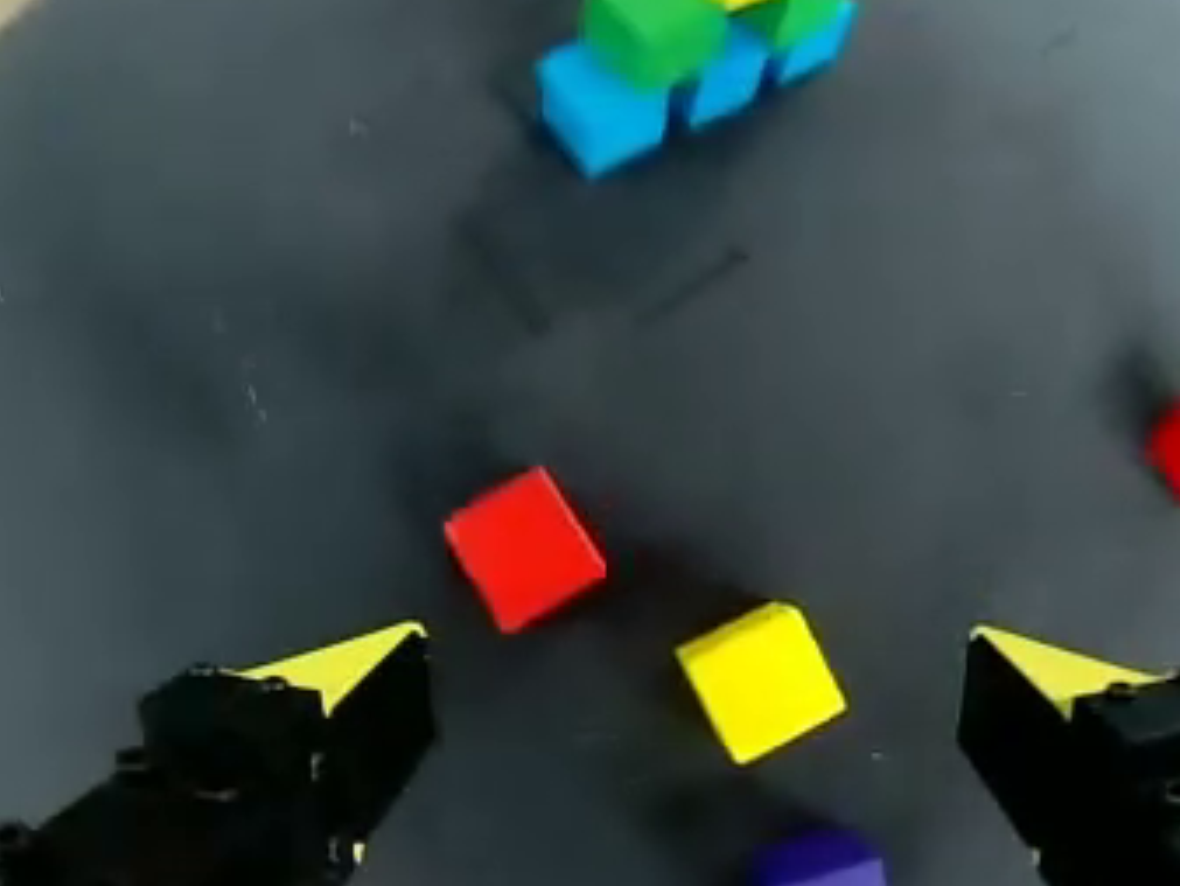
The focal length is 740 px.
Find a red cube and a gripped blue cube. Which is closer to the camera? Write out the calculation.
Red cube: at (526, 548), depth ~ 16.7 cm
Gripped blue cube: at (604, 124), depth ~ 21.4 cm
Compare the depths: 16.7 < 21.4
Answer: red cube
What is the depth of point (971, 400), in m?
0.226
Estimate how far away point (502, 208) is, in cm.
22.7
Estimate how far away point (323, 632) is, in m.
0.179
